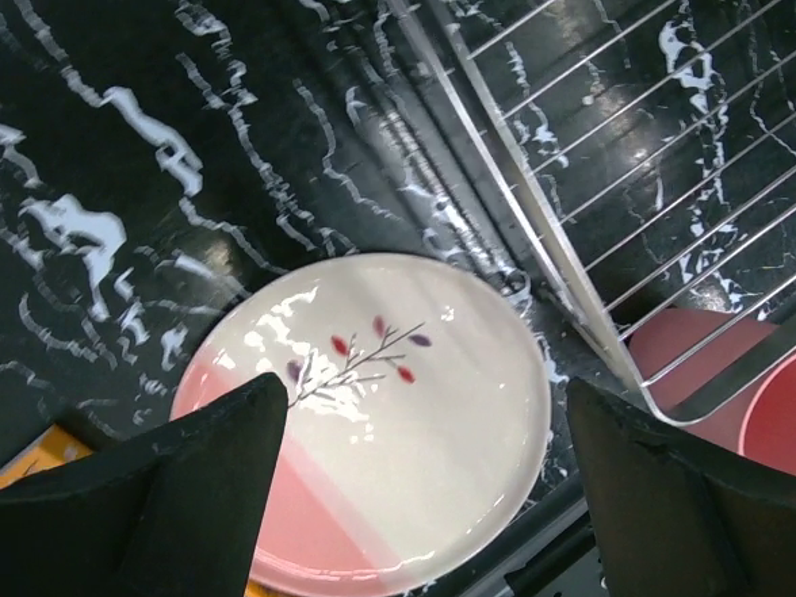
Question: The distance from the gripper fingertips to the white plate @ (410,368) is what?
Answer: Approximately 14.0 centimetres

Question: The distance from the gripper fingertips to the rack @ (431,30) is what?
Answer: Approximately 18.5 centimetres

